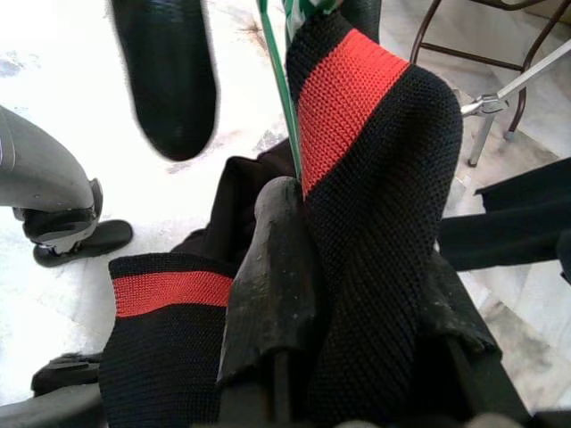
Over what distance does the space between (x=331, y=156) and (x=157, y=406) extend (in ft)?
0.220

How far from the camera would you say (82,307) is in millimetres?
745

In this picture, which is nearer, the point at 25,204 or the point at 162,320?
the point at 162,320

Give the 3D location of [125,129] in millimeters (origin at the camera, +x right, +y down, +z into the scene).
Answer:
(-382, -195, 865)

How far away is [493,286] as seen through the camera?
102.6 cm

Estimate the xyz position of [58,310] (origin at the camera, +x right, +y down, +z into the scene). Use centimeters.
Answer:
(-46.0, 20.2, 73.2)

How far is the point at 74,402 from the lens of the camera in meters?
0.404

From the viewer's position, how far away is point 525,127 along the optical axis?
4.061 ft

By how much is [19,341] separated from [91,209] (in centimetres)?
42.7

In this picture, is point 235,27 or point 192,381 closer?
point 192,381

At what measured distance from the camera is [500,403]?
0.200 feet

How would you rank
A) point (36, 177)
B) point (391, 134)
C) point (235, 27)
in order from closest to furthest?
1. point (391, 134)
2. point (36, 177)
3. point (235, 27)

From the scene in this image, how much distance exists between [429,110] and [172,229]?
2.691 feet

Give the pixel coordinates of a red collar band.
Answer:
(343,102)

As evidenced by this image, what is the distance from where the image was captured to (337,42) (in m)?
0.059

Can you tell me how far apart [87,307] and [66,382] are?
32.2cm

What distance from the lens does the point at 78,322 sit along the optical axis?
0.737 m

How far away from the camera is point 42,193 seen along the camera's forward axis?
1.244 ft
